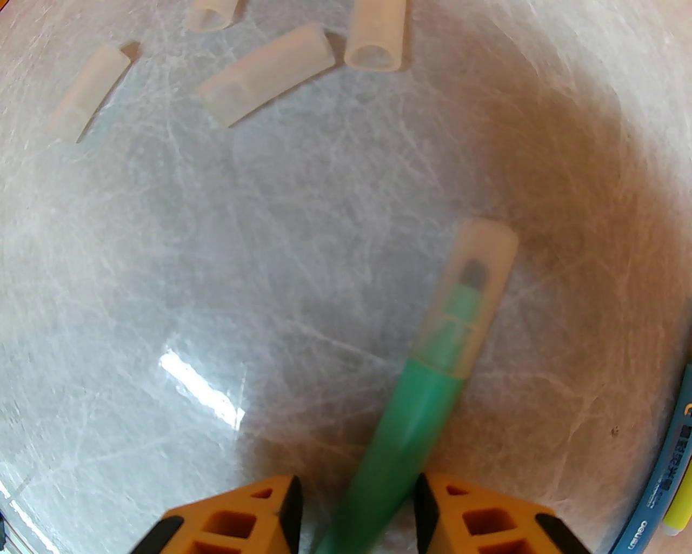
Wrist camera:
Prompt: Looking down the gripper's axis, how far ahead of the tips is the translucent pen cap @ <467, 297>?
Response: 0.022 m ahead.

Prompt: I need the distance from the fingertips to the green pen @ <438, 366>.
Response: Close to 0.038 m.

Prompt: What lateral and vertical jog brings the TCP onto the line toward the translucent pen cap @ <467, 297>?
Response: Adjust 0.028 m right and 0.044 m up.

